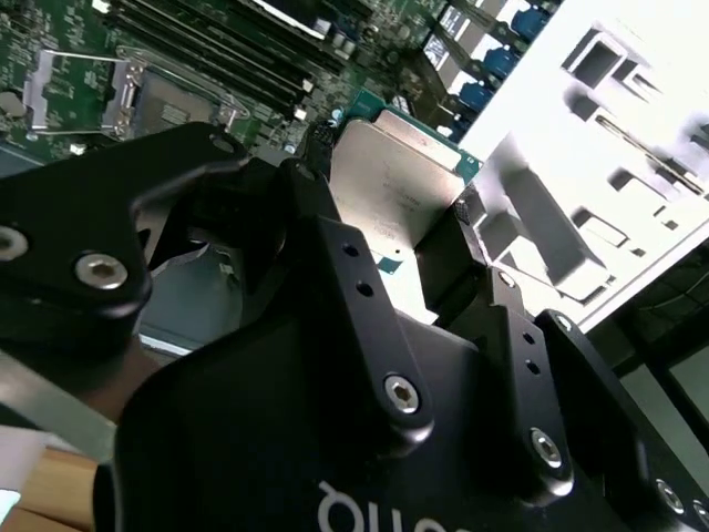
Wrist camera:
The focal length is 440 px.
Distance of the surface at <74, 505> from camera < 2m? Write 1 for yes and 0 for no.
1
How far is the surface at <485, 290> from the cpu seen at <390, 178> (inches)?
1.9in.
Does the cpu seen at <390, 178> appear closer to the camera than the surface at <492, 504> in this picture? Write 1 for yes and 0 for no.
0
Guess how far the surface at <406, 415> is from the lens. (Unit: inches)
2.5in.
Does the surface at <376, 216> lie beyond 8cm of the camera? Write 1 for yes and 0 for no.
1
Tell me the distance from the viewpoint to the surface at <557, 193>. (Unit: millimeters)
412mm.
